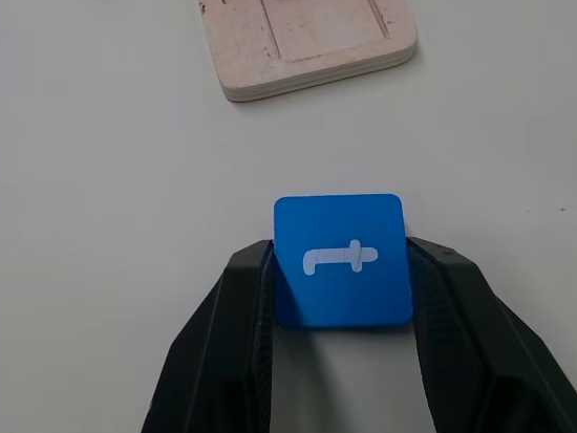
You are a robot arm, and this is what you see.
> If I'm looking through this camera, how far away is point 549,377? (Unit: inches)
2.3 inches.
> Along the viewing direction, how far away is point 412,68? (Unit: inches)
4.8 inches.
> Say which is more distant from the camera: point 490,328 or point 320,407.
Point 320,407.
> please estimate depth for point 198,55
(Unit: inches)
4.9 inches.
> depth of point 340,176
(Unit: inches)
4.4 inches.
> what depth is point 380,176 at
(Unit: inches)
4.4 inches.
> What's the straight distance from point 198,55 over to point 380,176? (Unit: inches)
2.6 inches.
